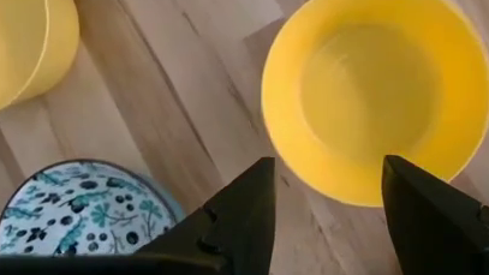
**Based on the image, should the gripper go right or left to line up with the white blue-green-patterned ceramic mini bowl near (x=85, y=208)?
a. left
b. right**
a. left

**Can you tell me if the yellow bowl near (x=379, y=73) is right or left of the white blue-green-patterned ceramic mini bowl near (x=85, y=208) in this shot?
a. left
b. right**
b. right

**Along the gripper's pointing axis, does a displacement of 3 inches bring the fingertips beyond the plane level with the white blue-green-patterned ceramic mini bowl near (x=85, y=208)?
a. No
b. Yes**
a. No

